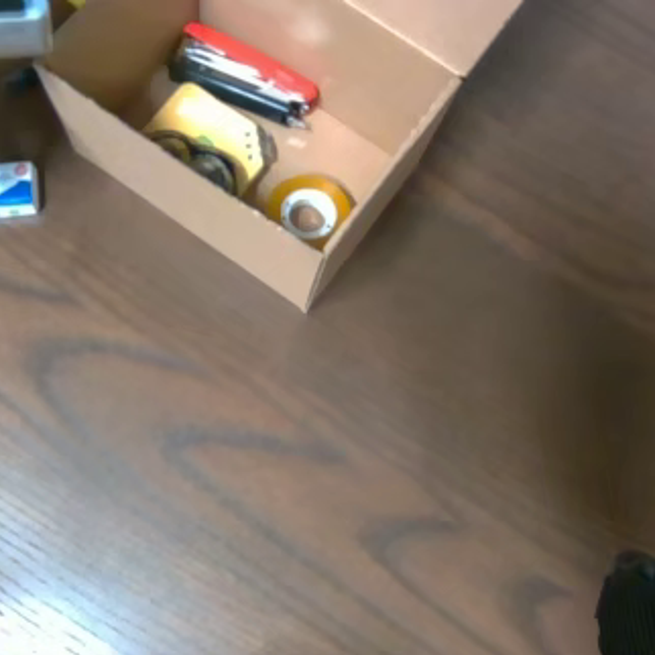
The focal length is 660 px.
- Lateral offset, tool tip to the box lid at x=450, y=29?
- The horizontal offset in the image from the tool tip to the box lid at x=450, y=29 is 96 mm right.
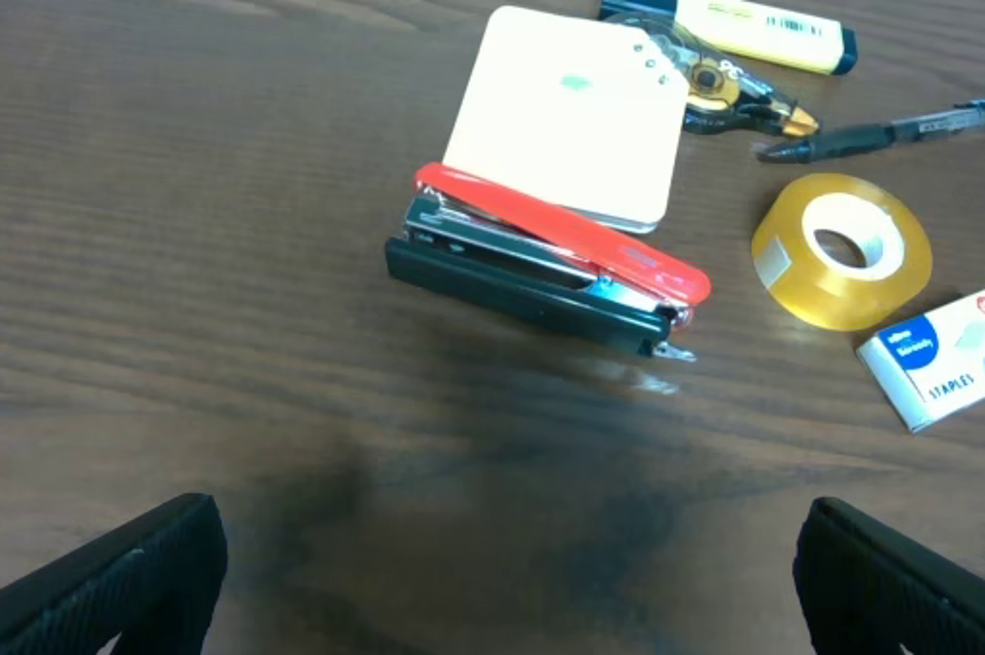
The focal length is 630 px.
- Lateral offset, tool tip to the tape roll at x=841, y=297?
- The horizontal offset in the image from the tool tip to the tape roll at x=841, y=297 is 110 mm right.
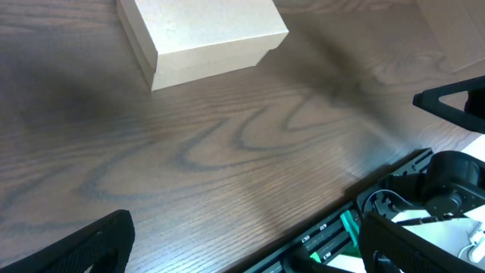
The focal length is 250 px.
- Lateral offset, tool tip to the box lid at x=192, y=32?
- The horizontal offset in the image from the tool tip to the box lid at x=192, y=32 is 60 mm left.
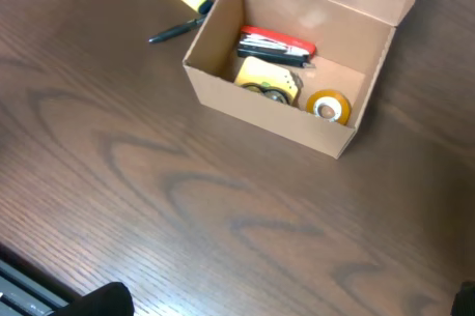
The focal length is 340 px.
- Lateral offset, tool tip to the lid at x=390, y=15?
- The horizontal offset in the image from the tool tip to the lid at x=390, y=15 is 110 mm right.
